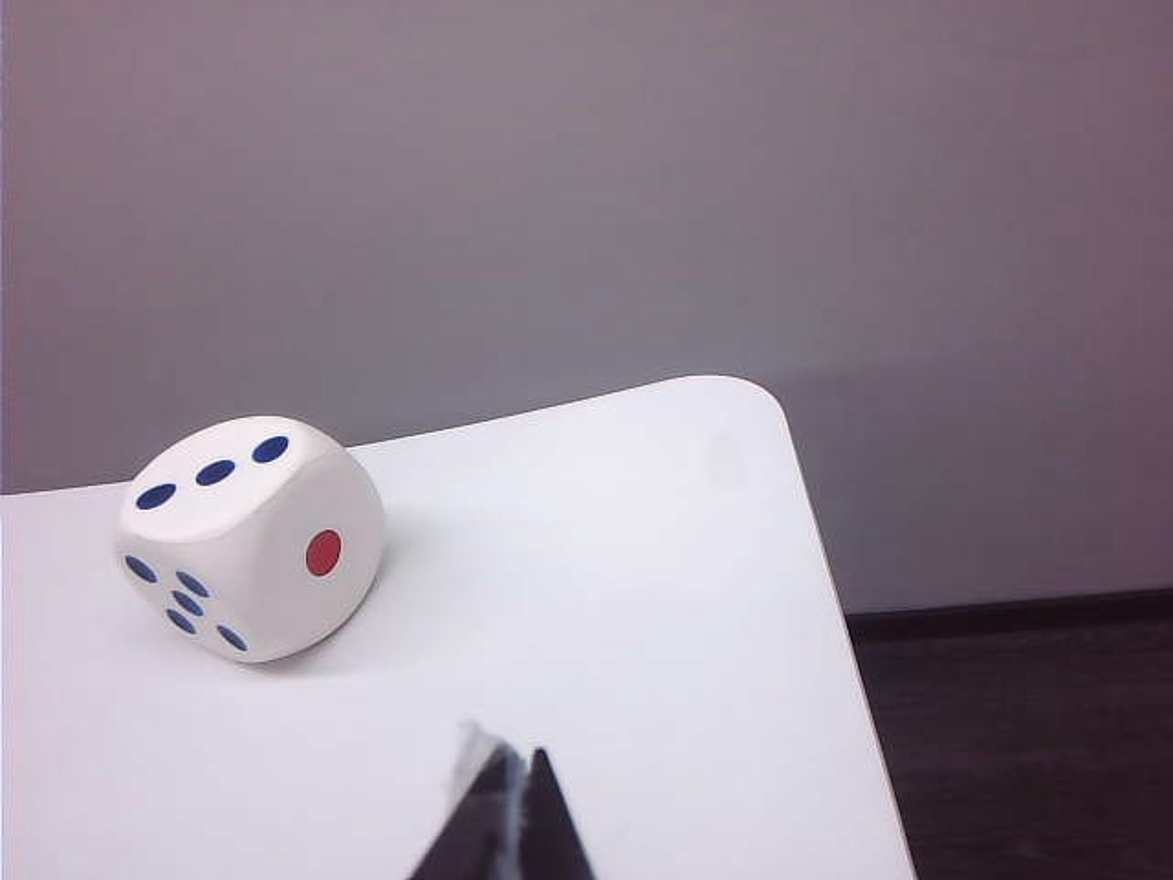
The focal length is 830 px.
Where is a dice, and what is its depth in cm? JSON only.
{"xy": [250, 539], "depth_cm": 32.9}
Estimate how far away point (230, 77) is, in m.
0.684
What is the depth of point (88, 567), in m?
0.452
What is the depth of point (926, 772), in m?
1.077
